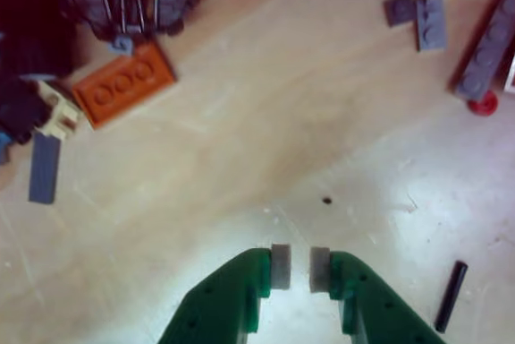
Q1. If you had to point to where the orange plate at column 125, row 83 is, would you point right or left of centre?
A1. Left

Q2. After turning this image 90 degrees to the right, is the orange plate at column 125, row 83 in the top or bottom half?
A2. Top

